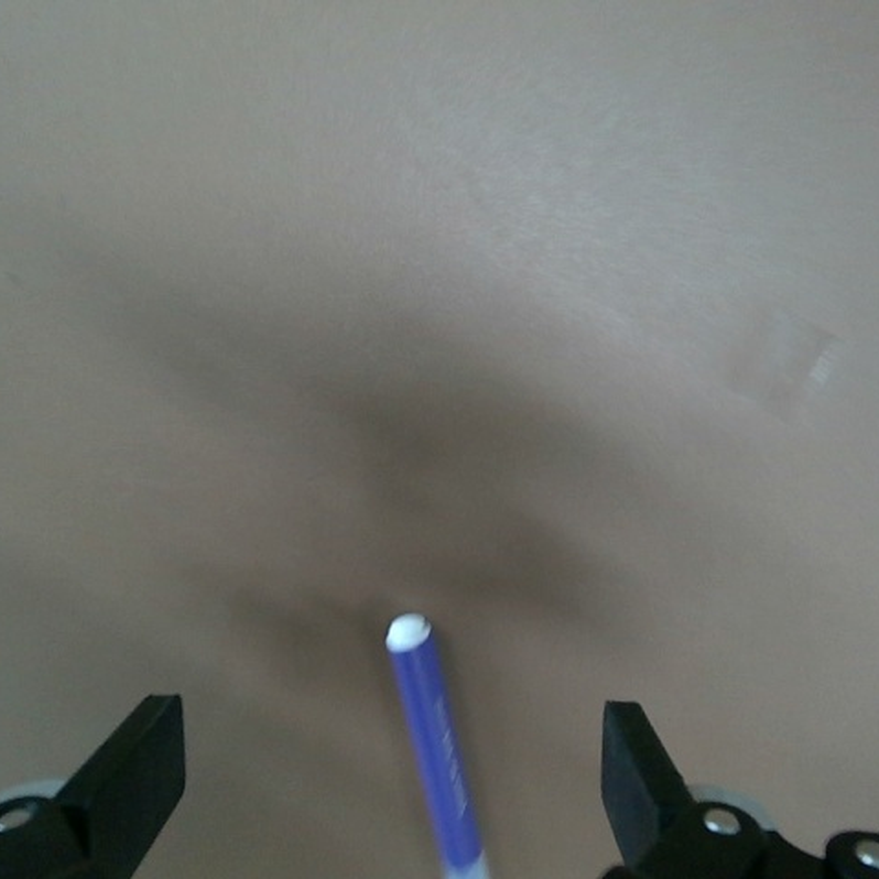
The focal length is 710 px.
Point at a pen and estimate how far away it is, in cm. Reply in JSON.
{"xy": [436, 749], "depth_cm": 25.4}
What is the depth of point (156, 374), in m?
0.239
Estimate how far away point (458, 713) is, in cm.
25.8
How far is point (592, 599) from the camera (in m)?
0.243
